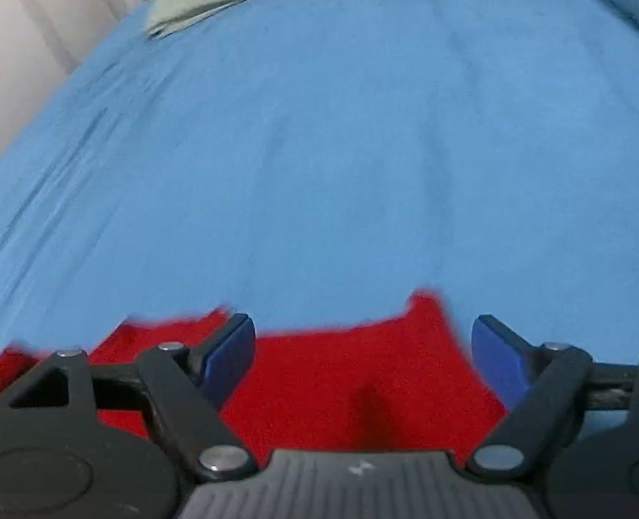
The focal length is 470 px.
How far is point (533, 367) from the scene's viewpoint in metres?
0.10

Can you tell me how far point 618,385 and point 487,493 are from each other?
0.161 ft

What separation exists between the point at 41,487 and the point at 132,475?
14 mm

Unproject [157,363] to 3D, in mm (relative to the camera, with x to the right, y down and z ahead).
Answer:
(-35, 22, 93)

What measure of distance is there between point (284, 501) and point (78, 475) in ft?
0.10

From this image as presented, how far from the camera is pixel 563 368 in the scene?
84 millimetres

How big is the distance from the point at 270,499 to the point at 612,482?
0.149ft

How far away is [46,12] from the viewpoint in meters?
1.15

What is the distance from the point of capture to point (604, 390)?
81 millimetres

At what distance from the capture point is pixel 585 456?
5.4 centimetres

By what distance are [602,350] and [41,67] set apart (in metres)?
1.51

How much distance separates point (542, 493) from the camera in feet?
0.17

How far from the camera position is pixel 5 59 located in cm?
100.5

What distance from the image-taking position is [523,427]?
0.07 metres

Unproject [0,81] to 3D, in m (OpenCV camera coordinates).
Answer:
(-0.908, -0.477, 0.998)

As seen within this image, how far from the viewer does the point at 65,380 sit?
8.6cm

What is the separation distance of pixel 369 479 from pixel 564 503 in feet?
0.09

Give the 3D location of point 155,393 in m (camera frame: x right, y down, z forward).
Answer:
(-0.031, 0.025, 0.081)
